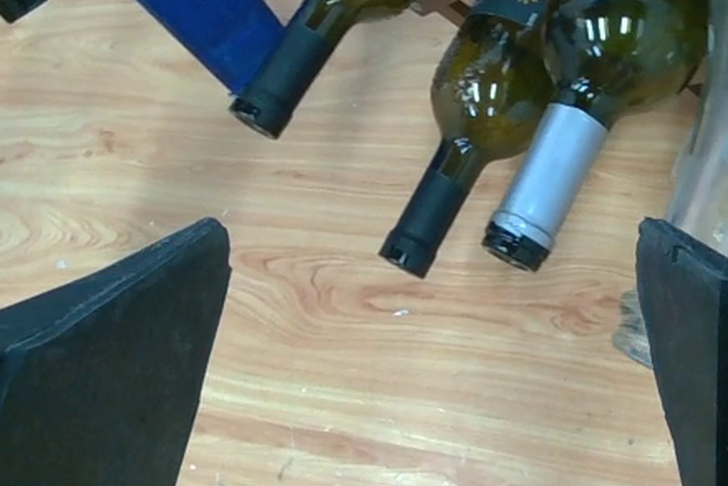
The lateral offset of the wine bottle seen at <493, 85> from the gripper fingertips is 2.4 cm right.
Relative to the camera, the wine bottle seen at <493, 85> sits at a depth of 39.0 cm.
